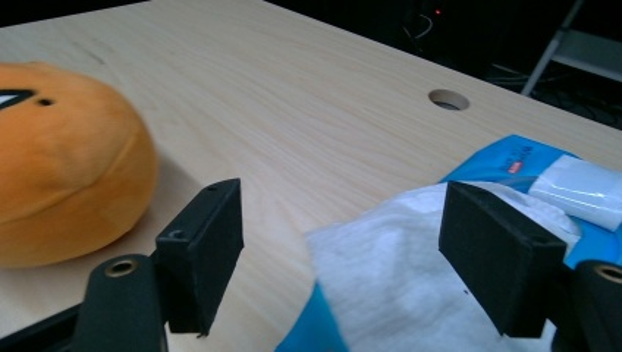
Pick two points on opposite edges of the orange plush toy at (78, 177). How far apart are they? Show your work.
Actual span ≈ 10.4 cm
Opposite edges: (78, 74), (78, 255)
Span in the image = 255 - 74 = 181 px
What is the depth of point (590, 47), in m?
1.527
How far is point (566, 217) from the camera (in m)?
0.151
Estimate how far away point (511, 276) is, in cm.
7.0
